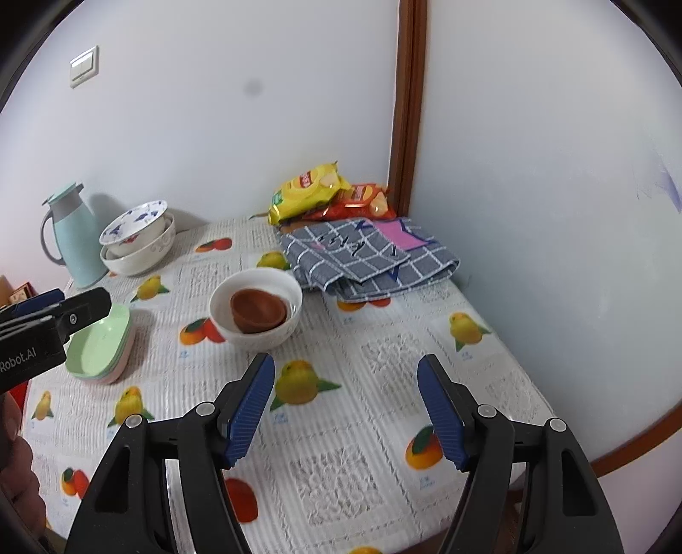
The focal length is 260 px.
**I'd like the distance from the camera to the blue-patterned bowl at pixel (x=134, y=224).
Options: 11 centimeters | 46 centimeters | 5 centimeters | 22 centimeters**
46 centimeters

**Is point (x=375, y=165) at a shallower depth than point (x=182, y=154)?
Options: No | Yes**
No

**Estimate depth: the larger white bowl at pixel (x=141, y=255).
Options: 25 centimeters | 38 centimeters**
38 centimeters

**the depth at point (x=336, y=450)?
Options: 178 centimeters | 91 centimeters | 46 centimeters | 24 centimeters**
24 centimeters

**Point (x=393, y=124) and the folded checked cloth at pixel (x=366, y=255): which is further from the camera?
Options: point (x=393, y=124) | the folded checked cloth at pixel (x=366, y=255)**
point (x=393, y=124)

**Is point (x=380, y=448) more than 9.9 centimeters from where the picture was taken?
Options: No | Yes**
Yes

